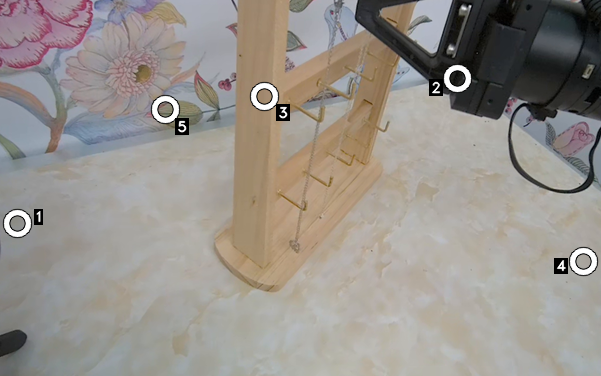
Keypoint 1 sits 38.1 cm from the camera.
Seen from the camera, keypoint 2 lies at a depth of 21.5 cm.
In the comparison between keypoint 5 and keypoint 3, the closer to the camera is keypoint 3.
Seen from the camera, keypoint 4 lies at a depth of 43.4 cm.
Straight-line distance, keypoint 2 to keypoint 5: 40.3 cm.
